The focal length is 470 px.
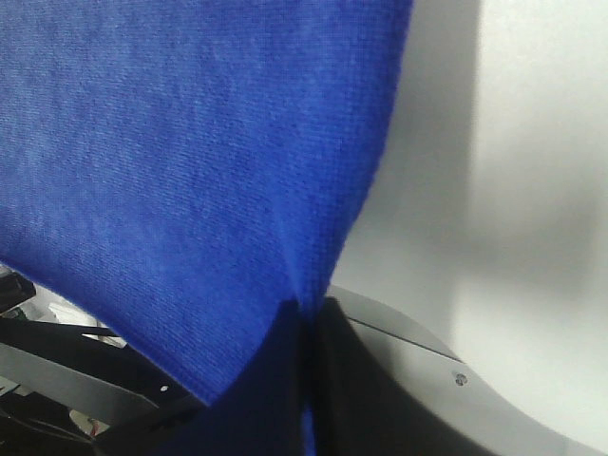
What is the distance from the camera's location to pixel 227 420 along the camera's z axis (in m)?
0.069

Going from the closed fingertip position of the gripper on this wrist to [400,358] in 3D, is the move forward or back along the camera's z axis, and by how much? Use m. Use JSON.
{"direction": "forward", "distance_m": 0.032}

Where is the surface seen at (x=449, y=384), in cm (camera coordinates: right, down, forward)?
(4.4, 5.3, 14.6)

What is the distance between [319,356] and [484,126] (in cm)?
6.2

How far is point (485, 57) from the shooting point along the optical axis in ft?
0.330

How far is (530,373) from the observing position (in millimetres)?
129

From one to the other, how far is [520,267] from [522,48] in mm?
51

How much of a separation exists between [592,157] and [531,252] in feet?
0.084

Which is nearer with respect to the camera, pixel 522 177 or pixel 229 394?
pixel 229 394

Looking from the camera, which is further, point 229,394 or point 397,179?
point 397,179

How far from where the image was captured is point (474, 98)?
0.105m

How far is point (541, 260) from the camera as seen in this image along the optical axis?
112 millimetres

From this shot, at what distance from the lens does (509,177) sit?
109 millimetres

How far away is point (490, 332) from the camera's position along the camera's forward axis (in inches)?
5.12

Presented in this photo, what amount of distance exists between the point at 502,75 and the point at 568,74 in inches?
0.48

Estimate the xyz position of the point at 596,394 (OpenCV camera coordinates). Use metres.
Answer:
(0.073, 0.046, 0.121)

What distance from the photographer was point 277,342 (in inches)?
3.69

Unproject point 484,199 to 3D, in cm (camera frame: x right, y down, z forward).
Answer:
(4.3, -0.3, 11.4)

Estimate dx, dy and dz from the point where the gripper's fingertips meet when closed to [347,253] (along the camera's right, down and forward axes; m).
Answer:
(0.013, -0.019, 0.023)

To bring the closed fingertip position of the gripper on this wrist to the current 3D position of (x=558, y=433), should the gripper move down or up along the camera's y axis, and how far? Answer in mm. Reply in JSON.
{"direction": "down", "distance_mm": 30}

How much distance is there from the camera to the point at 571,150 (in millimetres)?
100

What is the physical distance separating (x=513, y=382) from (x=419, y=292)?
3.5cm

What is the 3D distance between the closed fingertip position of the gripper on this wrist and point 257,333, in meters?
0.024

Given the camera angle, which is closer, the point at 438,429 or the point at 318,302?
the point at 438,429
